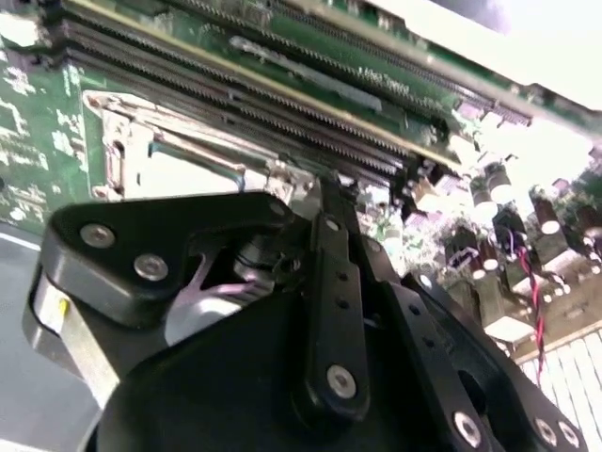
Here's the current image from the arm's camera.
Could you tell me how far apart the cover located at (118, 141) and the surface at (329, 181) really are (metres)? 0.092
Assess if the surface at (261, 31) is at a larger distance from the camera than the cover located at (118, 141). Nope.
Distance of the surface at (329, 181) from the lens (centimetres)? 15.2
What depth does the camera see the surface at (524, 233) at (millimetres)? 147
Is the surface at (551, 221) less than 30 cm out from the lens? Yep.
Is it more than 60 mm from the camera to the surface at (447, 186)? Yep.
